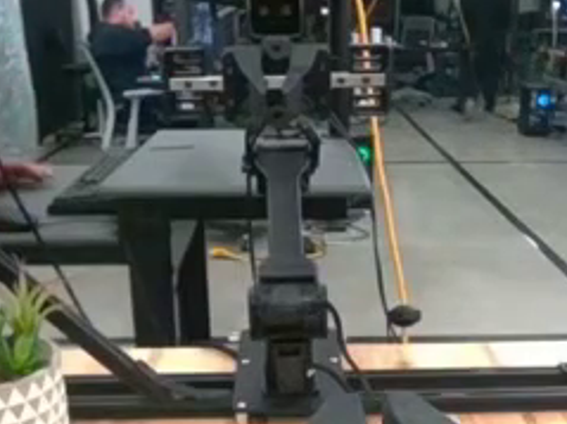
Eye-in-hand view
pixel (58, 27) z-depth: 607 cm
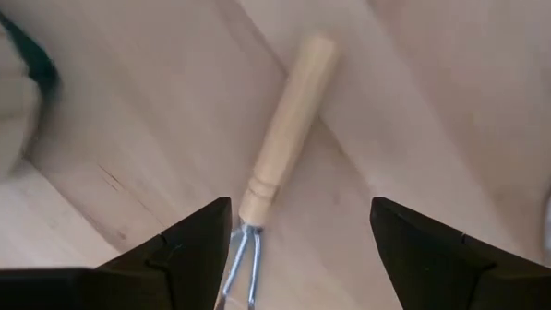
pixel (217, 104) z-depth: 15 cm
